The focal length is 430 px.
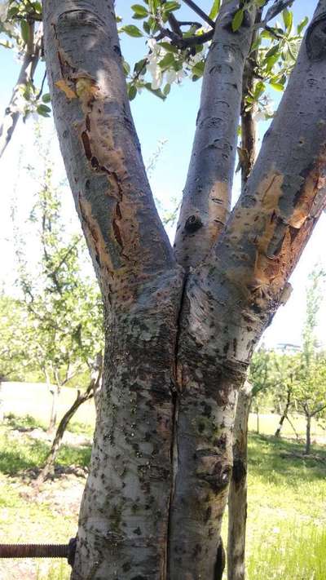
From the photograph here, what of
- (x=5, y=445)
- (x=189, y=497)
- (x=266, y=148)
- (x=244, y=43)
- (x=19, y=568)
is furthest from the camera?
(x=5, y=445)

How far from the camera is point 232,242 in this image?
2.96 feet

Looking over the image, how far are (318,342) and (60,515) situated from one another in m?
19.6

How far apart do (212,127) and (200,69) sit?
33.5 inches

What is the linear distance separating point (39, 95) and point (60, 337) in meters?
7.87

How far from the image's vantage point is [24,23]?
1740mm

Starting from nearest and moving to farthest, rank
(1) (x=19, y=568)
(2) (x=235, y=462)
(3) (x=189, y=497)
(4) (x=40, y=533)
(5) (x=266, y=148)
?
(3) (x=189, y=497) < (5) (x=266, y=148) < (2) (x=235, y=462) < (1) (x=19, y=568) < (4) (x=40, y=533)

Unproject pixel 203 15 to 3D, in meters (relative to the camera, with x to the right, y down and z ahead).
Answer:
(0.14, -0.96, 1.49)

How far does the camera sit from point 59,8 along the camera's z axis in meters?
1.07

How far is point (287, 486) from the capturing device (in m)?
11.2

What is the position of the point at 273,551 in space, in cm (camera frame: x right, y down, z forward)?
(122, 289, 474)

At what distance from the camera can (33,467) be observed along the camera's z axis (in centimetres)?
962

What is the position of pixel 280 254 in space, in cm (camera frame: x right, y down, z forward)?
(25, -7, 89)

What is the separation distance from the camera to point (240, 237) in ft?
2.94

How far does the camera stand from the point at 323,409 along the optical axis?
19.4 m

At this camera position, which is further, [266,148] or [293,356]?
[293,356]

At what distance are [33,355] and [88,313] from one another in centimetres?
455

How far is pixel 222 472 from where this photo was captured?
0.84 m

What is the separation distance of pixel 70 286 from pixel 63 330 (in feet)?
3.73

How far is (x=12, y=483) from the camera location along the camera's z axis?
27.5ft

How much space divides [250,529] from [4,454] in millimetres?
6290

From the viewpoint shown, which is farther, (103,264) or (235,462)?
(235,462)
